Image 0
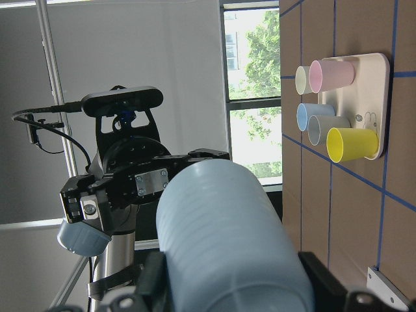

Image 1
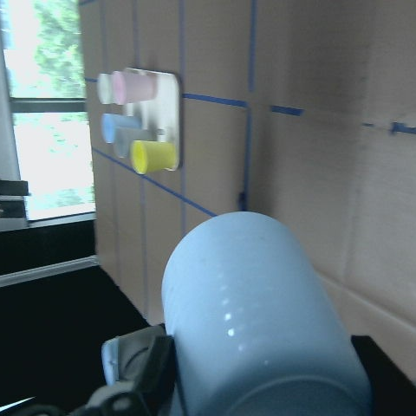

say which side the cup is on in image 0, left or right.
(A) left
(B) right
(B)
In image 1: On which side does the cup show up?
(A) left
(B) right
(A)
